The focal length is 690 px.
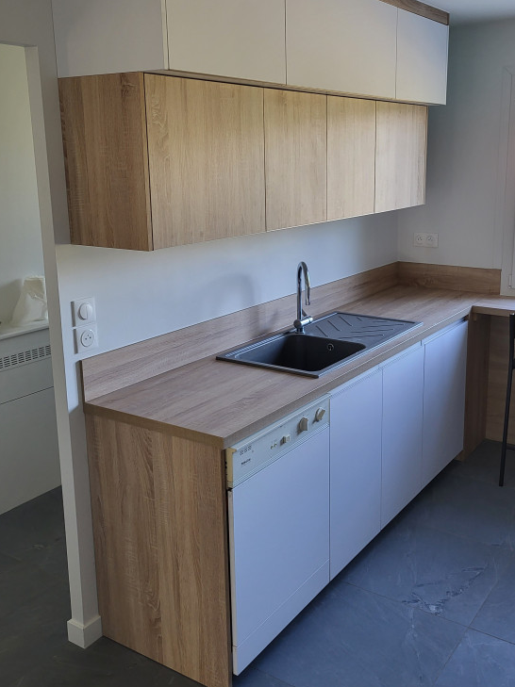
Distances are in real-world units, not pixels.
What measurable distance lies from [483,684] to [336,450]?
0.90 meters

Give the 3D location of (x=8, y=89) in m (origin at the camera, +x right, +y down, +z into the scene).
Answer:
(-1.23, -1.26, 3.41)

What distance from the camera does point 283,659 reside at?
2.46 metres

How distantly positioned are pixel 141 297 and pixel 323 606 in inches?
54.1

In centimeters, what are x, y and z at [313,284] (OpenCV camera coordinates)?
(29, -30, 349)

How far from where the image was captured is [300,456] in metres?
2.42

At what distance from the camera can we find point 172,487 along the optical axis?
88.1 inches

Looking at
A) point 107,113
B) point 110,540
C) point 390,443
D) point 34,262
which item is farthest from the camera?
point 34,262

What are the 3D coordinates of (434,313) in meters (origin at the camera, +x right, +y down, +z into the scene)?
(0.91, -0.16, 3.53)

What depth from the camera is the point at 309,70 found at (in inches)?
100

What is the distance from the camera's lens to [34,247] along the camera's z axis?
144 inches

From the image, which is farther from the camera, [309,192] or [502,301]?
[502,301]

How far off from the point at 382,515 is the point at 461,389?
101cm

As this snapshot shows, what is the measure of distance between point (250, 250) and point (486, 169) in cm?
167

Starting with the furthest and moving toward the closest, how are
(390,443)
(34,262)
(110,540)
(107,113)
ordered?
(34,262)
(390,443)
(110,540)
(107,113)

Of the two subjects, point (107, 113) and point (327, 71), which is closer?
point (107, 113)

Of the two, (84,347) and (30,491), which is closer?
(84,347)

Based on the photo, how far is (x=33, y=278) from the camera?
141 inches

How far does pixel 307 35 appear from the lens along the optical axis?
8.25 ft

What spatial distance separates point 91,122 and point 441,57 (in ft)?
7.25

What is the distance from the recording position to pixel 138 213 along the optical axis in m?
2.10

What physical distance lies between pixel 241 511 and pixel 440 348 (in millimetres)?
1648

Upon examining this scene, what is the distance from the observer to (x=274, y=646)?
8.30ft
